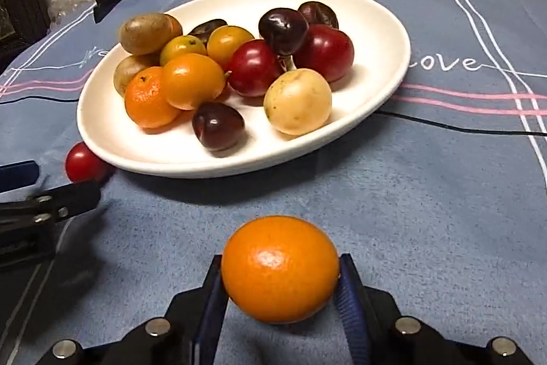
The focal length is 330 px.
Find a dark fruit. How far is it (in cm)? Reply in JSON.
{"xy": [281, 27], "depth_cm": 18.1}
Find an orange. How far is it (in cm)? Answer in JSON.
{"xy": [278, 265], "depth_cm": 9.5}
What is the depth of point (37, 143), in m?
0.246
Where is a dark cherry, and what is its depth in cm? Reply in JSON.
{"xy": [316, 12], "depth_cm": 22.8}
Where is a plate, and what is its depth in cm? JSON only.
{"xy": [379, 36], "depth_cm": 23.2}
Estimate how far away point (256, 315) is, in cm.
9.8
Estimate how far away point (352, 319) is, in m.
0.089
